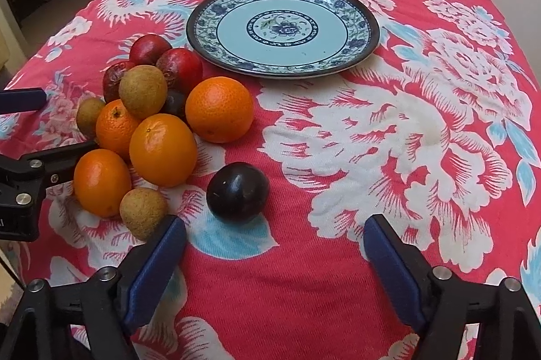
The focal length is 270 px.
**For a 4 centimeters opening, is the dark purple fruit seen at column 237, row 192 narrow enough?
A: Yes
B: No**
A: Yes

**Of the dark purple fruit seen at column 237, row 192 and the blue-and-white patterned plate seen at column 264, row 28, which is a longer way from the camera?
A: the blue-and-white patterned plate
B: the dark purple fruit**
A: the blue-and-white patterned plate

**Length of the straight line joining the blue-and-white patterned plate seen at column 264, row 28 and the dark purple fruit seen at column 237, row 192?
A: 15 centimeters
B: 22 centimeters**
A: 15 centimeters

